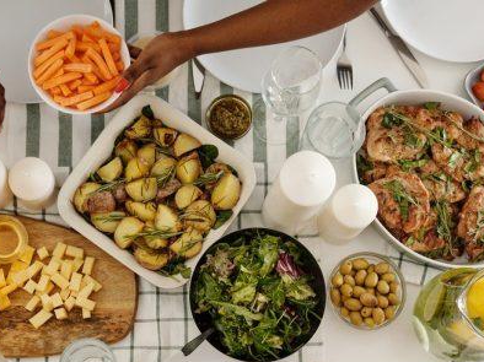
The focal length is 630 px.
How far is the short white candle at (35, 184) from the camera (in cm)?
126.4
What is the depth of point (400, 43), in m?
1.470
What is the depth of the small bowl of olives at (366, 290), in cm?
132.0
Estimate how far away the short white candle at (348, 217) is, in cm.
122.3
